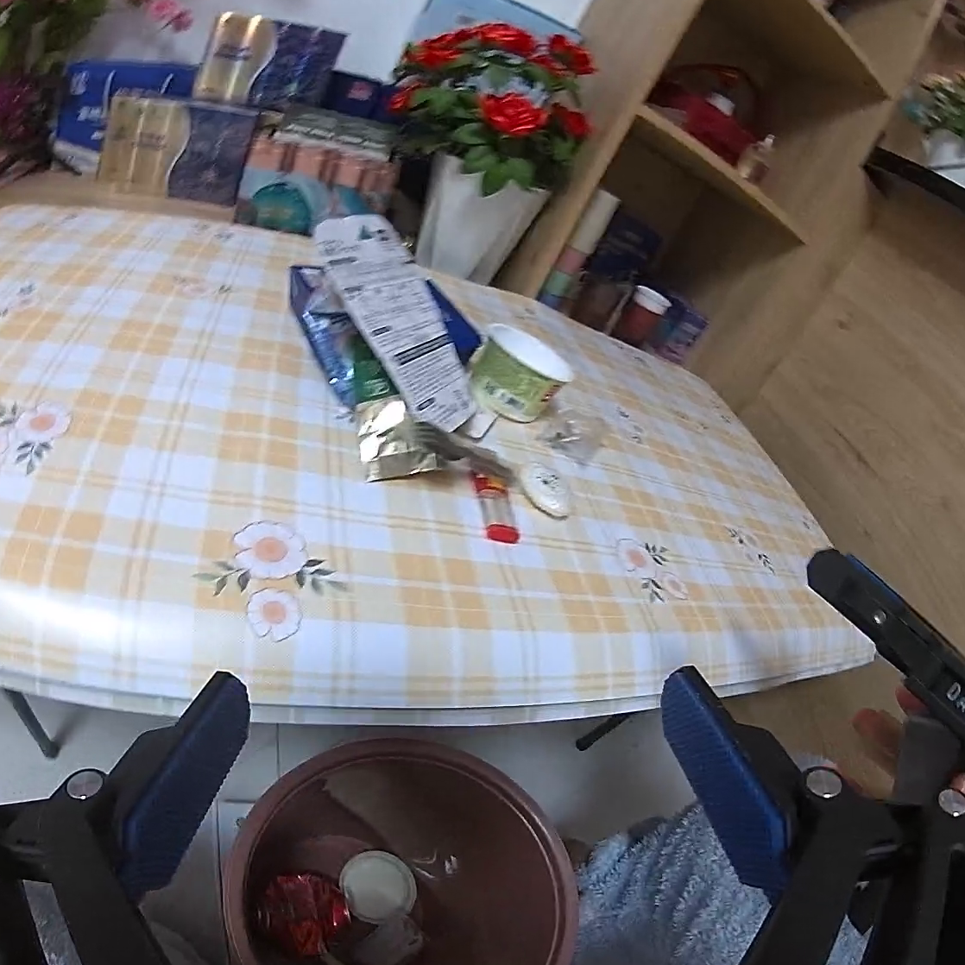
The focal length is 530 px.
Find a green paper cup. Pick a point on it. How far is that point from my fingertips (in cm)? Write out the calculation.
Where the fingertips would meet: pixel (450, 661), depth ≈ 13.1 cm
Green paper cup: pixel (514, 371), depth ≈ 41.6 cm
Forward = object depth − fingertip depth = 41.6 − 13.1 = 28.5 cm
Right of the fingertips ≈ 5.2 cm
Down from the fingertips ≈ -15.7 cm
Straight-line distance = √(forward² + right² + down²) = √(28.5² + 5.2² + (-15.7)²) = 33.0 cm
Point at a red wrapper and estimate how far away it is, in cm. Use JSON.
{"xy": [304, 909], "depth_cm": 41.2}
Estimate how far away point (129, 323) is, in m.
0.344
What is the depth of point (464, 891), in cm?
45.2
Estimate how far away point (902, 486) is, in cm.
61.0
